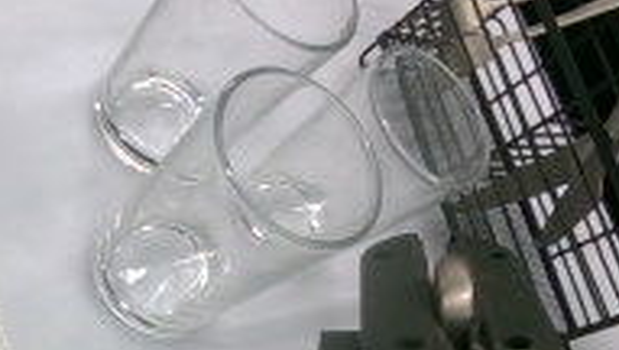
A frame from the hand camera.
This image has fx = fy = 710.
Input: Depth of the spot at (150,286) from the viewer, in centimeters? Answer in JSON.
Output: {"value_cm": 25.6}
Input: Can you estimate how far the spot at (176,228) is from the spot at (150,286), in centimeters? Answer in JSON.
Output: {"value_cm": 3.9}
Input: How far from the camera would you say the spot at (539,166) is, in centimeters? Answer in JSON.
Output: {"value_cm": 34.9}
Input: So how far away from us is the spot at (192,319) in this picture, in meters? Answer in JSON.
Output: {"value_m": 0.270}
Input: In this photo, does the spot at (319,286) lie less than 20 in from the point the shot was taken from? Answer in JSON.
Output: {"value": true}
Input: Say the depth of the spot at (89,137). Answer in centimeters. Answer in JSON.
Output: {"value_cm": 31.0}
